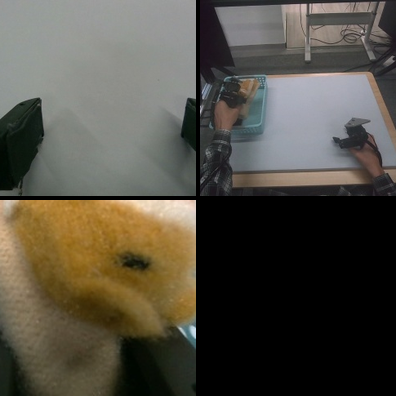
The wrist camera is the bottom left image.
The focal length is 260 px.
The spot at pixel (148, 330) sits 7.5 centimetres from the camera.
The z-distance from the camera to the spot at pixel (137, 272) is 6.4 centimetres.
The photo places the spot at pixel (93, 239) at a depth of 6.1 centimetres.
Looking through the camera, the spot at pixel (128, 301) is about 6.6 centimetres away.
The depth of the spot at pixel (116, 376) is 7.6 centimetres.
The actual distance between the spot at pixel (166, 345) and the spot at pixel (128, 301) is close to 1.8 centimetres.
